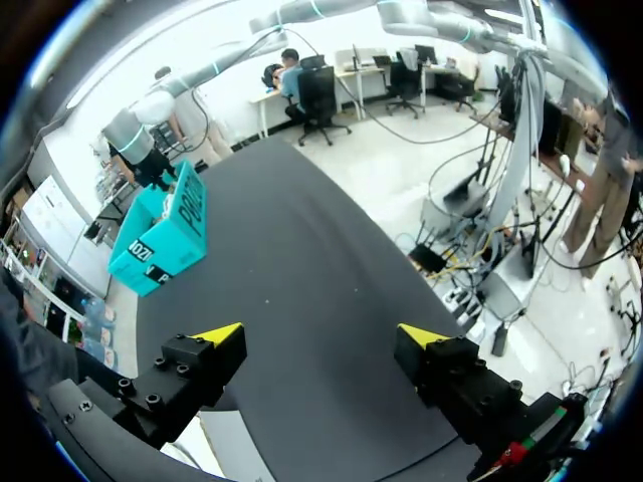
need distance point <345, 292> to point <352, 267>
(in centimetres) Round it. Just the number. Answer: 5
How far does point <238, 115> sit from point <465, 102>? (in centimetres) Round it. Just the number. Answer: 409
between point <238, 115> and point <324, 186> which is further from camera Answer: point <238, 115>
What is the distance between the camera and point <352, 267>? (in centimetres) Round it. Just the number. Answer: 39
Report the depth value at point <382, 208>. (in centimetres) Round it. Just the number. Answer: 154
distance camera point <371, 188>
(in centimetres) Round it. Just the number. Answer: 170
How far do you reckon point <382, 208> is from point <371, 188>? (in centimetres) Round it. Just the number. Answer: 27
